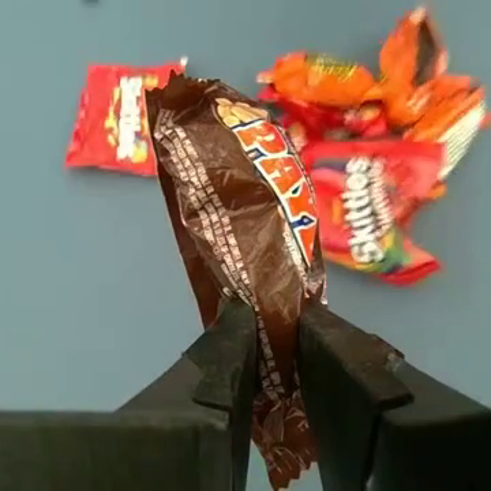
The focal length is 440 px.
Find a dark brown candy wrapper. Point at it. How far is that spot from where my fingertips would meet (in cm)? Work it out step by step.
Where the fingertips would meet: pixel (273, 327), depth ≈ 11.0 cm
Dark brown candy wrapper: pixel (233, 177), depth ≈ 10.5 cm
Ahead = object depth - fingertip depth = 10.5 - 11.0 = -0.5 cm
Right of the fingertips ≈ -1.0 cm
Down from the fingertips ≈ -3.6 cm
Distance = √(ahead² + right² + down²) = √((-0.5)² + (-1.0)² + (-3.6)²) = 3.8 cm
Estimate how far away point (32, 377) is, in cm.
24.3
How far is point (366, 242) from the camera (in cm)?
22.6
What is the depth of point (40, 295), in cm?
25.8
